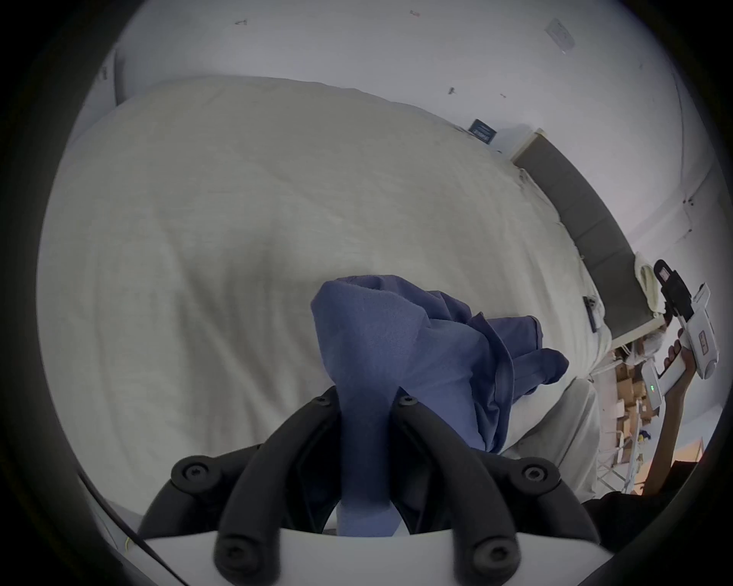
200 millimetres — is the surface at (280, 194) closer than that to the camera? no
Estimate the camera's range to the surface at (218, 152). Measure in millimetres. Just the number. 230
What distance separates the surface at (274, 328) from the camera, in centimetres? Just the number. 18.0
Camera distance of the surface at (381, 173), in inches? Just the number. 13.3
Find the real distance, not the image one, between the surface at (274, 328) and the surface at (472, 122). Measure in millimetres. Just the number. 1341
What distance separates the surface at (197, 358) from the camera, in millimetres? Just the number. 142
